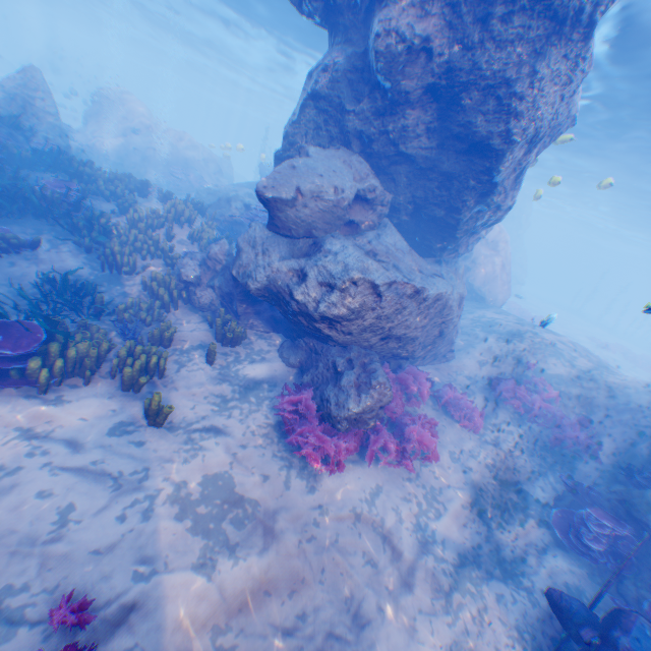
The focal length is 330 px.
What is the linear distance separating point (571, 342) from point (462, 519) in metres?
12.3

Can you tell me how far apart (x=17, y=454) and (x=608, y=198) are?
45498mm

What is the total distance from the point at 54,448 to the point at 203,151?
79.9ft

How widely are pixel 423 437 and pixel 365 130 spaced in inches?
314

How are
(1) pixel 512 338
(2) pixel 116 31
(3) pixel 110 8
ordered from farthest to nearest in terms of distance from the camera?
(2) pixel 116 31, (3) pixel 110 8, (1) pixel 512 338

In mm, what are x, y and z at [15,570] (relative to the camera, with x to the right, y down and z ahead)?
(-3282, 2592, 3449)

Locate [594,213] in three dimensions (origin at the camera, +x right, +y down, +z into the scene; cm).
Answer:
(3415, -1427, 4131)

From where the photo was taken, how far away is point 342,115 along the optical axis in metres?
8.60

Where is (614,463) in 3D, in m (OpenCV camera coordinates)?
(8.22, 3.92, 9.25)

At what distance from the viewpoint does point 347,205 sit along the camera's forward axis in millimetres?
8297

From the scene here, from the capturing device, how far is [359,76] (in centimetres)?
808

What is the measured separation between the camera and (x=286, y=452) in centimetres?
629

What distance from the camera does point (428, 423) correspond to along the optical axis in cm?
834

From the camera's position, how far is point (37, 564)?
140 inches

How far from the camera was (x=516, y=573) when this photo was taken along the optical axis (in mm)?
6270

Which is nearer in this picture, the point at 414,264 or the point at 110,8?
the point at 414,264

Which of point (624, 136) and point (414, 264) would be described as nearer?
point (414, 264)

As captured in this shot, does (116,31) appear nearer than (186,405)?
No

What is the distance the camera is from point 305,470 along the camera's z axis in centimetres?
615

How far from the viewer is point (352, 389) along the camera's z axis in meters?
6.97

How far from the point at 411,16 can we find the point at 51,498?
1046 cm

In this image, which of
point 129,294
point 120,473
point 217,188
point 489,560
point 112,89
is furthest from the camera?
point 112,89

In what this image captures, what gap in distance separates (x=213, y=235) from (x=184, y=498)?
9.40 m
